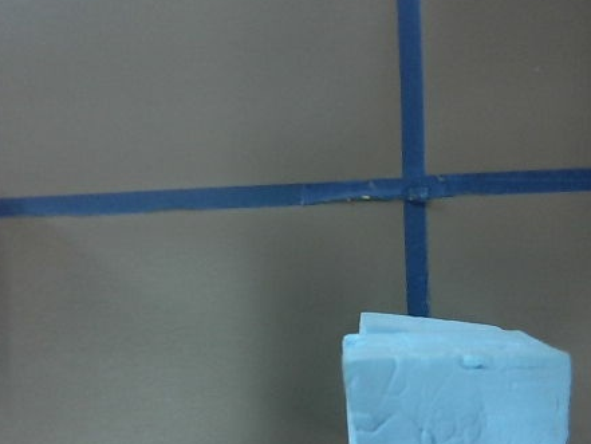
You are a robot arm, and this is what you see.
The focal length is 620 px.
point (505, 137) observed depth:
269 millimetres
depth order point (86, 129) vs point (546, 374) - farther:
point (86, 129)
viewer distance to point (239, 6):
286 millimetres
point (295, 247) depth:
279 millimetres
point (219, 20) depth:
287 millimetres
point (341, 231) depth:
277 millimetres
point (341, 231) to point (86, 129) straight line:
125 millimetres
